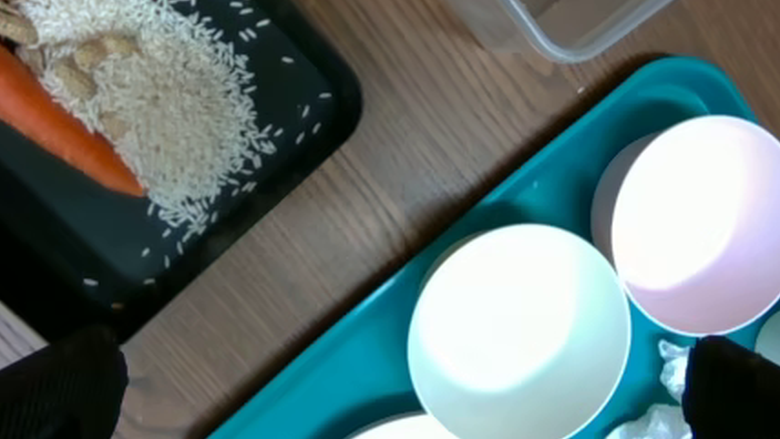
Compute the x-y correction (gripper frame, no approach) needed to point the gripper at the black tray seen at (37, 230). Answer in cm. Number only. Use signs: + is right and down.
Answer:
[-18.6, +9.5]
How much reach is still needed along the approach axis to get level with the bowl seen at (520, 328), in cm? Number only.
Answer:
18.7
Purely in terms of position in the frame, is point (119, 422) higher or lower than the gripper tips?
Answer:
lower
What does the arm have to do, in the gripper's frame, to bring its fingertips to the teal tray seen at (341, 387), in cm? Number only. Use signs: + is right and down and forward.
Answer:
[-3.6, +19.4, +16.8]
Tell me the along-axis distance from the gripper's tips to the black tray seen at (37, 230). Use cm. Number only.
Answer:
17.6
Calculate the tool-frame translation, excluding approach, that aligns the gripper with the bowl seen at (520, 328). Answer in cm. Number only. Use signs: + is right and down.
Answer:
[+6.5, +16.9]
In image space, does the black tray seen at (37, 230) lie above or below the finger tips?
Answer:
above
